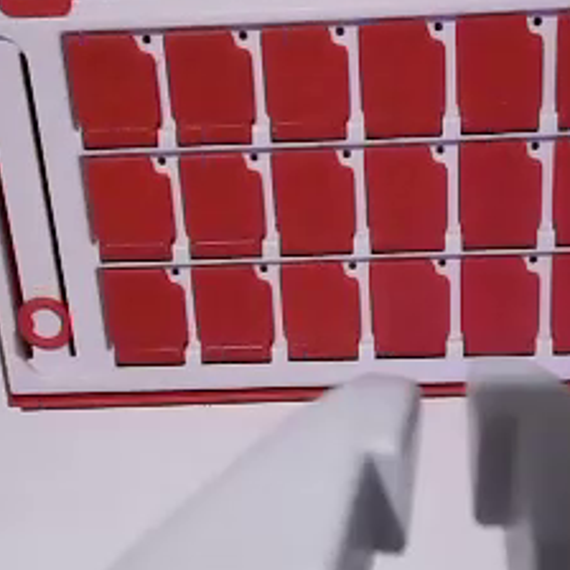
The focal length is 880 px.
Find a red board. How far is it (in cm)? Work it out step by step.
Pixel: (105, 64)
Edge pixels: (111, 34), (111, 146)
Size in the image = 146 - 34 = 112 px
True size ≈ 3.5 cm
Depth = focal length * true size / size in the image = 880 * 3.5 / 112 = 27.5 cm
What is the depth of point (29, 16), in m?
0.278
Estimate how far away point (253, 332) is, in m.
0.310
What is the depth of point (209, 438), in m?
0.320
